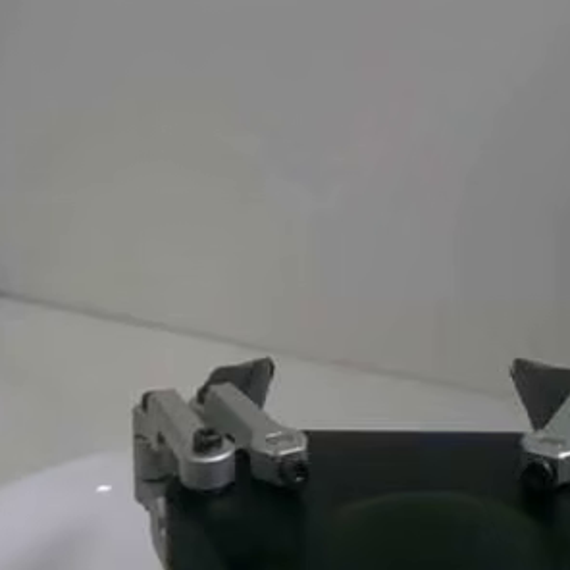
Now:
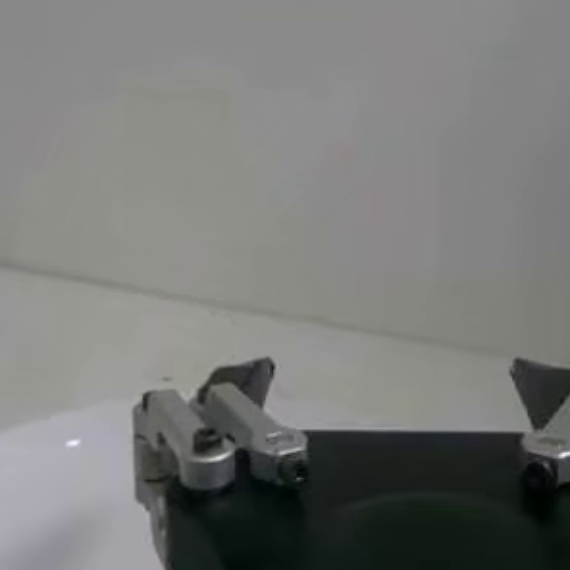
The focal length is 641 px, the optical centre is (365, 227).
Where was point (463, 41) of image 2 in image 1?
[491, 79]
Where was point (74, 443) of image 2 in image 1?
[104, 489]
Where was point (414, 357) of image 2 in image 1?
[443, 398]
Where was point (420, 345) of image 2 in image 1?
[449, 386]
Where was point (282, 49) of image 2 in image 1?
[310, 87]
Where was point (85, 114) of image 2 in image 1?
[116, 152]
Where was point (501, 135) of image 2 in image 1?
[531, 173]
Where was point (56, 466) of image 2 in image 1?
[82, 511]
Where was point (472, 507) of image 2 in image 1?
on the gripper
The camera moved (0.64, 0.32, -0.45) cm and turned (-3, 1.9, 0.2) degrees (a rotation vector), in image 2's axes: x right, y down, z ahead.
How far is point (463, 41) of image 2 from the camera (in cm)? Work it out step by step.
Match in image 1: (491, 79)
Lens distortion: small
Without the rotation = (491, 79) rotated by (3, -1.9, -0.2) degrees = (470, 44)
Shift in x = 470 - 463 = 7 px, too small to triangulate
Depth ≈ 55.9 cm
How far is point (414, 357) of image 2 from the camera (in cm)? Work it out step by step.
Match in image 1: (443, 398)
Lens distortion: small
Without the rotation = (443, 398) rotated by (3, -1.9, -0.2) degrees = (421, 362)
Shift in x = 421 - 414 = 7 px, too small to triangulate
Depth ≈ 57.5 cm
